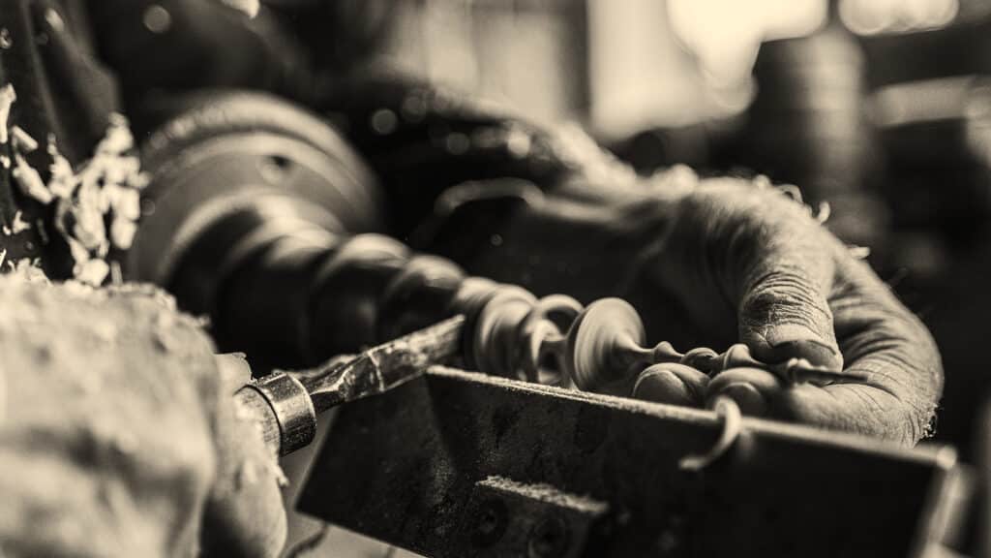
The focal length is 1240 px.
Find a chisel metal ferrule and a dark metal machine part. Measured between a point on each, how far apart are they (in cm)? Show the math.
Chisel metal ferrule: at (288, 409), depth: about 39.7 cm
Dark metal machine part: at (610, 480), depth: about 36.6 cm
Difference across the image: about 10.2 cm
Depth difference = 39.7 - 36.6 = 3.1 cm
Distance = sqrt(difference across the image^2 + depth difference^2) = sqrt(10.2^2 + 3.1^2) = 10.7 cm
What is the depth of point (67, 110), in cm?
54.0
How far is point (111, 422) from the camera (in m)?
0.33
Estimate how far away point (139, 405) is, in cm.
33.6
